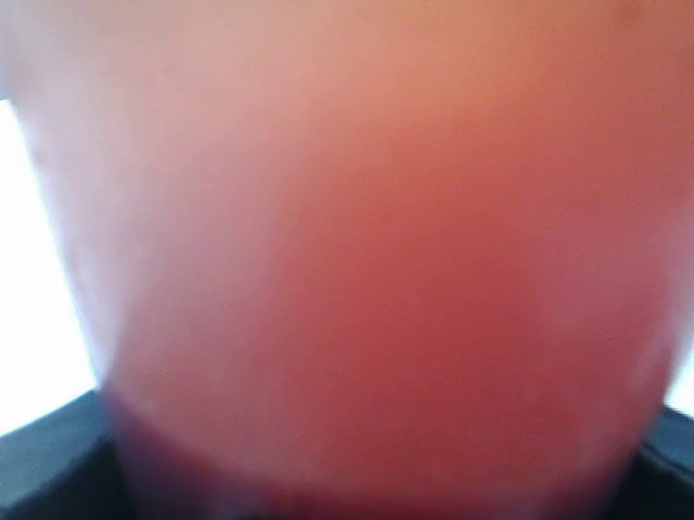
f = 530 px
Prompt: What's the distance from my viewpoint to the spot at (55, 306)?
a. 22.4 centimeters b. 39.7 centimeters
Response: a

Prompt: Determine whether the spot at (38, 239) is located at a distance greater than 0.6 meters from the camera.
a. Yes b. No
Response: b

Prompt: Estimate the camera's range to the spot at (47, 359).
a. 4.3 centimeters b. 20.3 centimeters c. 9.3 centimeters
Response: b

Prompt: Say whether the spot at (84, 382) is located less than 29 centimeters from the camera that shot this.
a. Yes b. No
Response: a

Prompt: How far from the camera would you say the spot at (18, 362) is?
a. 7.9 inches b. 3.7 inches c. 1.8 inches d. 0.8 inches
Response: a

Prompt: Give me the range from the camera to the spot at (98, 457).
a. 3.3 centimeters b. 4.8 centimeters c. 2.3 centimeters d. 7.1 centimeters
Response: d

